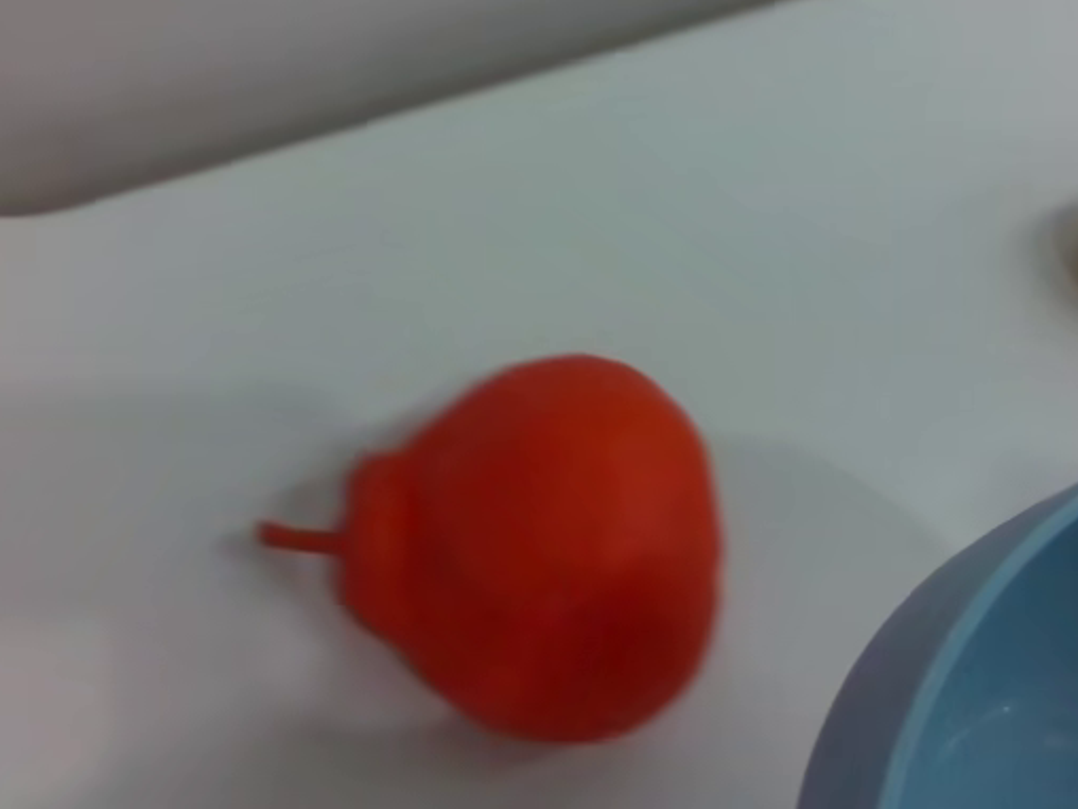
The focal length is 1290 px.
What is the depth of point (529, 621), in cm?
26.1
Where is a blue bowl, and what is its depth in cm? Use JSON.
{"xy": [1019, 686], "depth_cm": 22.9}
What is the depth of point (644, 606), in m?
0.26
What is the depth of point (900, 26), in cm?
44.0
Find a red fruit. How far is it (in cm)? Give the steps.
Position in the image: (529, 548)
Endpoints: (436, 418), (635, 726)
Size in the image = √((635 − 436)² + (726 − 418)²) = 367 px
Actual size ≈ 7.8 cm
Depth = focal length × actual size / size in the image = 1290 × 7.8 / 367 = 27.4 cm
